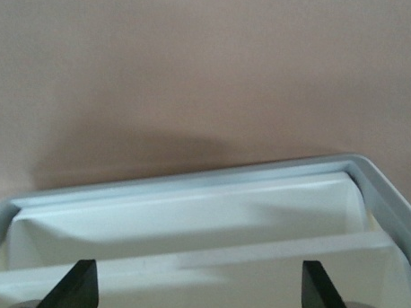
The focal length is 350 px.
[request] Depth-wise, point (x=281, y=27) or the cabinet @ (x=201, y=235): which comes first? Answer in JSON.
[reply] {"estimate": "point (x=281, y=27)"}
[request] Depth-wise, point (x=146, y=146) or point (x=264, y=290): which comes first? Answer in JSON.
[reply] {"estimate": "point (x=264, y=290)"}
[request] Depth-wise, point (x=375, y=157) or point (x=396, y=215): which comes first? Answer in JSON.
[reply] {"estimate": "point (x=396, y=215)"}
[request] Checking: how far is point (x=329, y=93) from my camera right now? (Unit: centimetres) Answer in JSON.
[reply] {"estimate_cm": 23.9}
[request] What's the distance from my viewpoint to point (x=320, y=66)? (Unit: centimetres) Answer in JSON.
[reply] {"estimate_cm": 23.1}
[request] Compute the norm of the vector from the cabinet @ (x=201, y=235) to point (x=396, y=215). (Unit: centimetres) Answer in JSON.
[reply] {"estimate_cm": 14.1}
